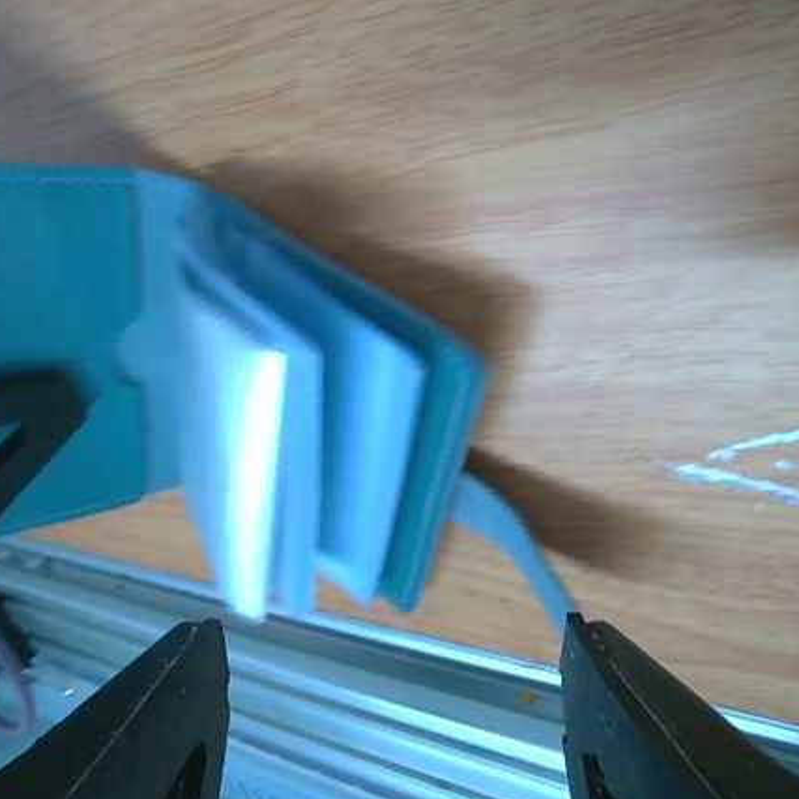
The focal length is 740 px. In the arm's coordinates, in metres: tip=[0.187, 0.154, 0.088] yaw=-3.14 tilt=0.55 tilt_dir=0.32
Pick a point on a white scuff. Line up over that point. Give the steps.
White scuff: pixel (691, 472)
Where the gripper would land: (588, 368)
Error right in the image ~ 0.025 m
Error up in the image ~ -0.018 m
Image right, in the arm's axes = (cos(yaw), sin(yaw)) = (cos(-3.14), sin(-3.14)) = (-1.000, -0.002)
Image up, in the arm's axes = (-sin(yaw), cos(yaw)) = (0.002, -1.000)
Move = error right * image right + error up * image up = 0.025 * (-1.000, -0.002) + (-0.018) * (0.002, -1.000) = (-0.025, 0.018) m
Goal = tip + move = (0.187, 0.154) + (-0.025, 0.018) = (0.162, 0.172) m
Distance to move = sqrt((-0.025)**2 + 0.018**2) = 0.031 m
Lined up before moving (within 0.02 m)? 0.031 >= 0.02, so no
